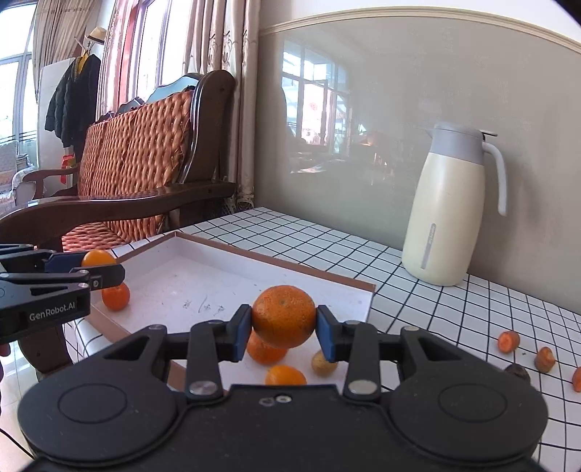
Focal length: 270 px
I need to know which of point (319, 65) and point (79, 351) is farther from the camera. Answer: point (319, 65)
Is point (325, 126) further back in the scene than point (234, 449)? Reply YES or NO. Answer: YES
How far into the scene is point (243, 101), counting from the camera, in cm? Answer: 69.3 centimetres
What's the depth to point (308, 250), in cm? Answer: 52.2 centimetres
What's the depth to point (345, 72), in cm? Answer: 54.1 centimetres
